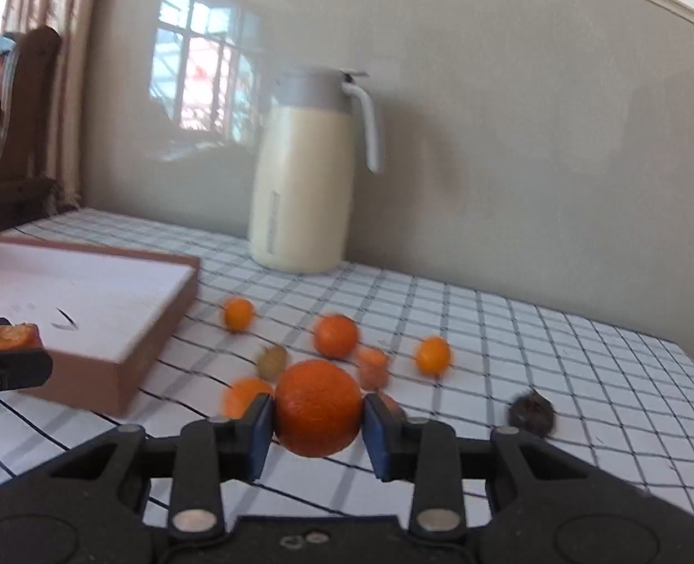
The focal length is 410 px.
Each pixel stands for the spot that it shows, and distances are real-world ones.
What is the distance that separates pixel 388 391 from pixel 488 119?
1.442 ft

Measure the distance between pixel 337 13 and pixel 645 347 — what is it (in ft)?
2.417

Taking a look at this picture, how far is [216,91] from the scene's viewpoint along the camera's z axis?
64.7cm

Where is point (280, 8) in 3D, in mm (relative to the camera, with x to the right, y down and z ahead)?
(-102, -463, 579)

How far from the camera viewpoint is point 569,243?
578 millimetres

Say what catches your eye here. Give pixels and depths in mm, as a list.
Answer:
- dark mangosteen (531, 409): 295 mm

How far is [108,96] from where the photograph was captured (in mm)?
696

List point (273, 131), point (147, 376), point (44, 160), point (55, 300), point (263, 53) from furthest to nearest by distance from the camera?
point (44, 160), point (263, 53), point (273, 131), point (55, 300), point (147, 376)

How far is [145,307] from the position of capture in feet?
1.268

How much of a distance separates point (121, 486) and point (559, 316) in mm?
669

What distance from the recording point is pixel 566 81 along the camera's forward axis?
0.511m

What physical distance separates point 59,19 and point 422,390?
98.5 cm

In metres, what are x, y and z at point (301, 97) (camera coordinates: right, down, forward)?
(-0.055, -0.234, 0.487)

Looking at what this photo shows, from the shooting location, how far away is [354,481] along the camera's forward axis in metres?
0.235

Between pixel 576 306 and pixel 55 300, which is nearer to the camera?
pixel 55 300

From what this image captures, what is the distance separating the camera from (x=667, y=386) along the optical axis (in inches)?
17.00

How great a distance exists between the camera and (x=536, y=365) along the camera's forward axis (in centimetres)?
43.4

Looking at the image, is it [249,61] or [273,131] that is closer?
[273,131]
